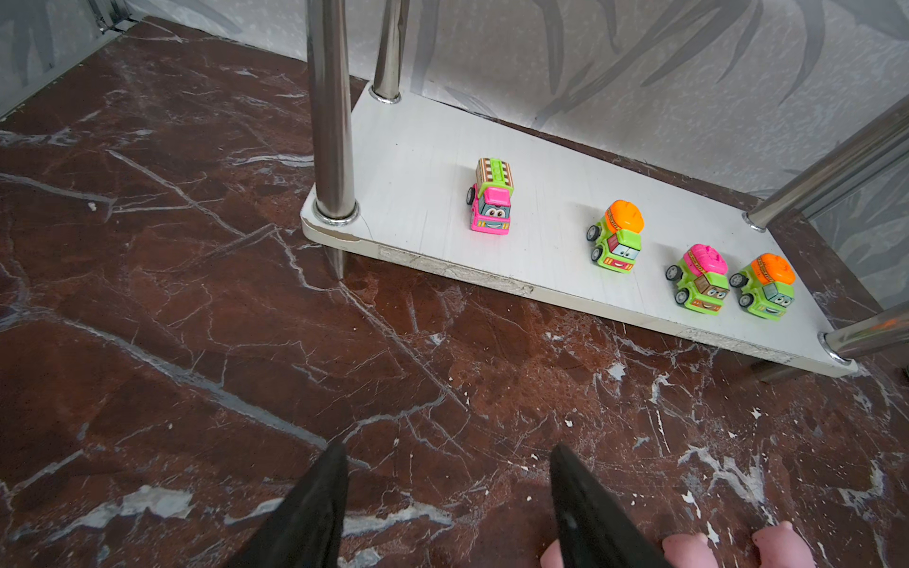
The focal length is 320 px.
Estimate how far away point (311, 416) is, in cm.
21.0
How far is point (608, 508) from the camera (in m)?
0.068
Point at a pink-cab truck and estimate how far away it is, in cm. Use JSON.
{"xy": [490, 192], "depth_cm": 23.2}
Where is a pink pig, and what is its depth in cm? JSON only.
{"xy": [784, 549], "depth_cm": 22.8}
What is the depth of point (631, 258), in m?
0.257
